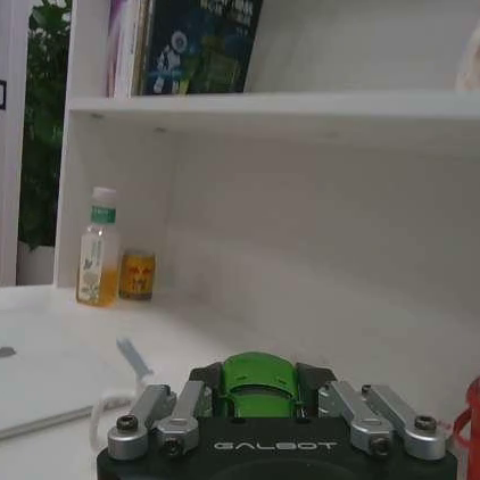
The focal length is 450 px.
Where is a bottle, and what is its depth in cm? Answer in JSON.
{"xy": [98, 278], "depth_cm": 76.9}
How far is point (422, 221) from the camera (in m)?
0.573
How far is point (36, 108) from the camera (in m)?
2.263
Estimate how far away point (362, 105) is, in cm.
36.1
